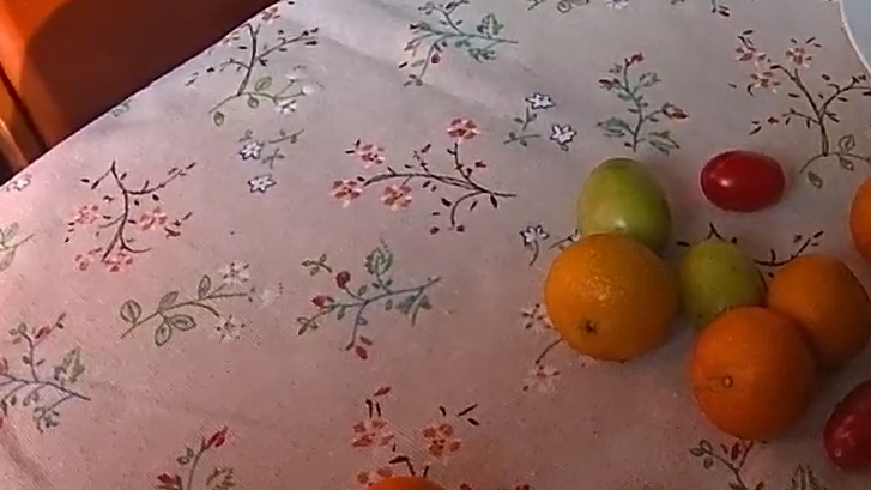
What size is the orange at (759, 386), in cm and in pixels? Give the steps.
Actual size ≈ 3.3 cm
Edge pixels: (723, 314), (782, 432)
Apparent size = √((782 - 723)² + (432 - 314)²) = 132 px
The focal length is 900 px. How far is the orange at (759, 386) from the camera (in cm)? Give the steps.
Depth = focal length × actual size / apparent size = 900 × 3.3 / 132 = 22.5 cm
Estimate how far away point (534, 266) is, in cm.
26.7
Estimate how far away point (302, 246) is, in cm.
28.1
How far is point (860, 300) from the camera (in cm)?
22.1
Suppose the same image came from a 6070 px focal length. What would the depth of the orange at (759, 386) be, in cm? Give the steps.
Depth = focal length × actual size / apparent size = 6070 × 3.3 / 132 = 151.8 cm
